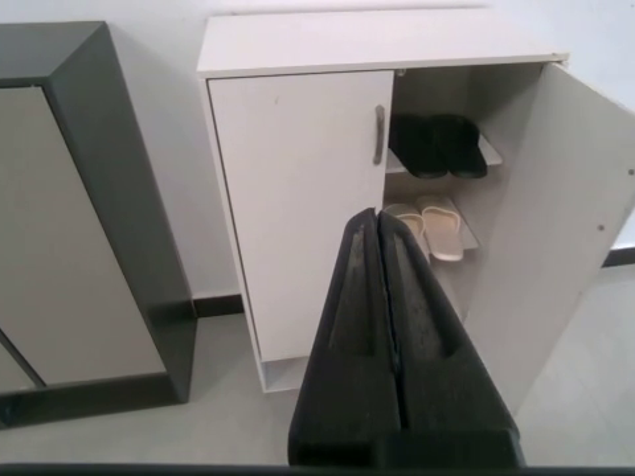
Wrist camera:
Q1. How far does the camera sit from the surface at 195,418? (Unit: inches)
A1. Somewhere near 39.6 inches.

Q2. So how far away from us is the surface at 580,220 in this picture? (Unit: inches)
A2. The depth is 24.0 inches.

Q3. please estimate depth for the surface at 618,422
(Unit: inches)
A3. That's 38.4 inches.

Q4. Could you estimate how far the surface at 166,410 is from the camera? (Unit: inches)
A4. 40.1 inches from the camera.

Q5. Need the closer of the surface at 229,403 and the surface at 277,241 to the camera.
A5. The surface at 277,241, it seems.

Q6. Estimate the distance from the camera to the surface at 588,123. (Unit: inches)
A6. Depth: 22.2 inches.

Q7. Quick check: how far is the surface at 195,418 from the surface at 277,241? (Unit: inches)
A7. Looks like 20.8 inches.

Q8. How much distance lies between the surface at 580,220 and the surface at 588,123, point to point? (Unit: inches)
A8. My estimate is 5.3 inches.

